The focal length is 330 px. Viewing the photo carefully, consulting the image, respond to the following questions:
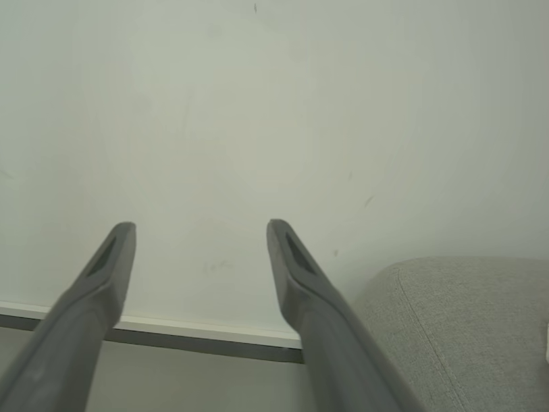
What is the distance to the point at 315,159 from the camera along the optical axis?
474 mm

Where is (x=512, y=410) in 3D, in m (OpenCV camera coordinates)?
(0.160, 0.139, 0.238)

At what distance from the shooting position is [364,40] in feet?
1.38

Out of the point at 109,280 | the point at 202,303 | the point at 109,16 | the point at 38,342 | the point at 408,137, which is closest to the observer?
the point at 38,342

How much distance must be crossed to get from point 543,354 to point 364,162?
281 millimetres

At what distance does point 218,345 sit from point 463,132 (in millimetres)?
521

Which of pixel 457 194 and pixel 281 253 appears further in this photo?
pixel 457 194

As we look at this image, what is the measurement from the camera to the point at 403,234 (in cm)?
52.2

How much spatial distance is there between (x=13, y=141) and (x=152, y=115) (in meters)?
0.23

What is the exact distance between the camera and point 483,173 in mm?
488

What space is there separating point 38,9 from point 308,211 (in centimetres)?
45.4

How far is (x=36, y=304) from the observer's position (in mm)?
569

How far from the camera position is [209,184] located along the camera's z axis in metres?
0.48

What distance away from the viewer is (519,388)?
9.85 inches

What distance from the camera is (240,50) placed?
41.7cm

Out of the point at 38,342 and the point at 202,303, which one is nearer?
the point at 38,342

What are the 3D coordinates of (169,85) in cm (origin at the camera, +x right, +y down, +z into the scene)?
(-13.8, -16.0, 42.8)

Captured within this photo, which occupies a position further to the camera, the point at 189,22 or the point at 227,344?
the point at 227,344

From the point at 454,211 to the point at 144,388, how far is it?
570 mm

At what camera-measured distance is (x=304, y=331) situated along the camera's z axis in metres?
0.08

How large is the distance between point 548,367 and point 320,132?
324 mm

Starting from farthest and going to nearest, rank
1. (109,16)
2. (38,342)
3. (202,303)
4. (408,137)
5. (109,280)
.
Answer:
(202,303) > (408,137) > (109,16) > (109,280) > (38,342)

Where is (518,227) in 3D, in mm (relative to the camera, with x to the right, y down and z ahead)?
(341, 31, 521)
